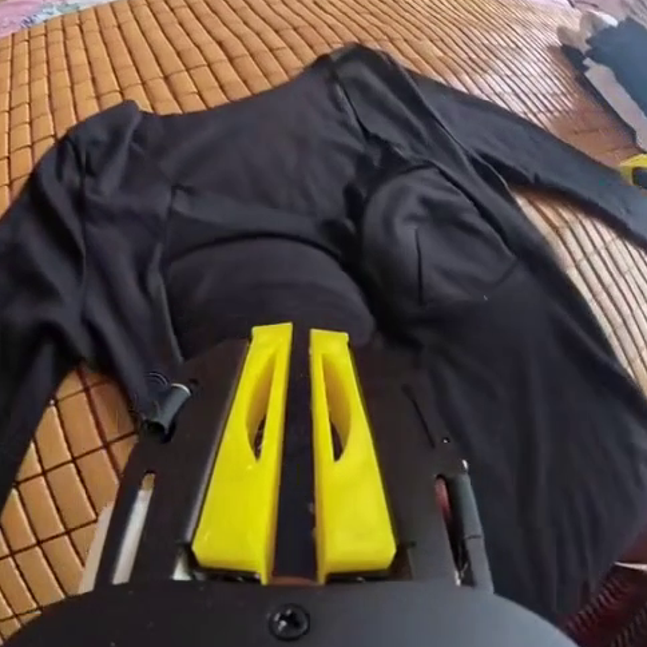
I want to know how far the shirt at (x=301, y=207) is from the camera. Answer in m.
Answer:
about 0.281 metres
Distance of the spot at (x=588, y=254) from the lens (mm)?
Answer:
about 350 millimetres
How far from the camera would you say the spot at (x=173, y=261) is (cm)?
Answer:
about 24.3 centimetres
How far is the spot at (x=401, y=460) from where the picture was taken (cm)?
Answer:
about 7.8 centimetres
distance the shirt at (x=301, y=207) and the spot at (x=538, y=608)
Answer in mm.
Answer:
about 373 millimetres
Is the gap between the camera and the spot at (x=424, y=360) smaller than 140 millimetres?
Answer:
no
